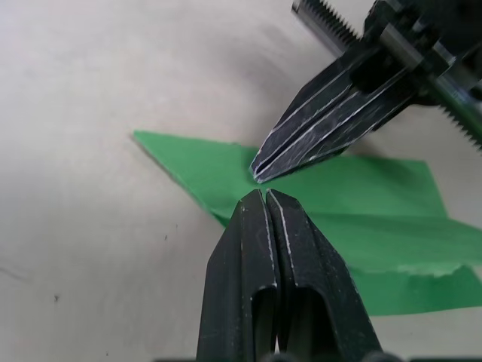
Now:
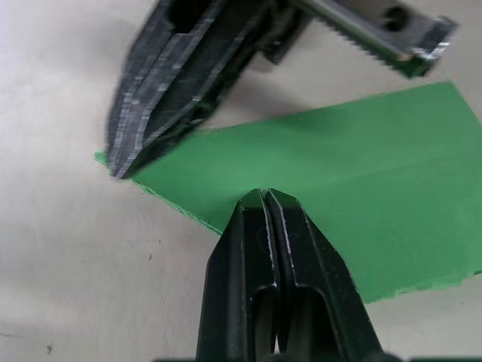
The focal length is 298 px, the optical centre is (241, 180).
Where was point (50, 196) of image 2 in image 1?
[85, 162]
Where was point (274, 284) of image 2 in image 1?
on the gripper
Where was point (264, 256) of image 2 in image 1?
on the gripper
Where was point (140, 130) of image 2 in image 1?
moved
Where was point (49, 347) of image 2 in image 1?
[56, 296]
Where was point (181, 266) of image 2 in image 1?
[192, 253]
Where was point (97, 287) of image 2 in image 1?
[112, 254]
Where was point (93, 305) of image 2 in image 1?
[105, 270]
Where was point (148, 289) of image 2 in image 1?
[159, 267]
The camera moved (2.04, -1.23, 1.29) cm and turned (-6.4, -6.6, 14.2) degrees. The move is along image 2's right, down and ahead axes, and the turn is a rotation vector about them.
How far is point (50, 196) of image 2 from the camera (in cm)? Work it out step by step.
Same point in image 1: (85, 162)
Lens distortion: small
With the camera's turn undone = (85, 162) rotated by (6.4, 6.6, -14.2) degrees = (122, 164)
Parallax in x = 122 - 50 = 72 px
Pixels from centre = 122 - 241 = -119 px
Depth = (focal length · move right - pixels from centre · move ahead) / parallax = (298 · 2.04 - (-119) · 1.29) / 72 = (607.92 - (-153.51)) / 72 = 761.43 / 72 = 10.6 cm
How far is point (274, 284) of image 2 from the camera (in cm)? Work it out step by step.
Same point in image 1: it moves with the camera, so can't triangulate
Estimated depth ≈ 5.9 cm
